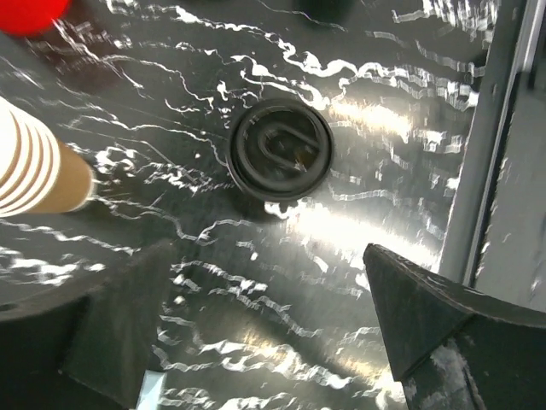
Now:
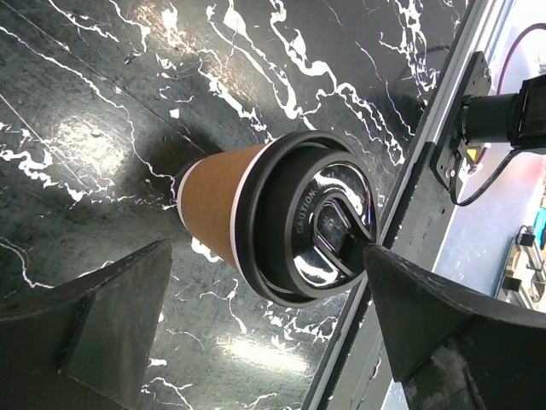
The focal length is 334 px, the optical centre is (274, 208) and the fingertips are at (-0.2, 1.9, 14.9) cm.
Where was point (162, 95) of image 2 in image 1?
[226, 126]
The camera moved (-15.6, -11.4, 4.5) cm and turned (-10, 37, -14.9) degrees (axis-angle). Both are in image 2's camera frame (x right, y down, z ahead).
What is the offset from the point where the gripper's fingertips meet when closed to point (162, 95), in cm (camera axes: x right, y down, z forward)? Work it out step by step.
Same point in image 1: (226, 126)
Lens distortion: small
Without the rotation = (226, 126) rotated by (10, -37, 14.9) degrees = (-26, -39)
Parallax in x = -26 - 162 = -188 px
Pixels from centre = -26 - 274 = -300 px
Depth = (focal length * move right - pixels from centre * move ahead) / parallax = (334 * (-15.6) - (-300) * 4.5) / (-188) = (-5210.4 - (-1350)) / (-188) = -3860.4 / (-188) = 20.5 cm
Right of the camera = (x - centre x) * depth / focal length = (162 - 274) * 20.5 / 334 = -6.9 cm
Down from the camera = (y - centre y) * depth / focal length = (95 - 208) * 20.5 / 334 = -6.9 cm
From the fingertips = (right, down, depth) - fingertips = (-6.9, -6.9, 20.5) - (-0.2, 1.9, 14.9) = (-6.7, -8.8, 5.6) cm
Between the fingers? no
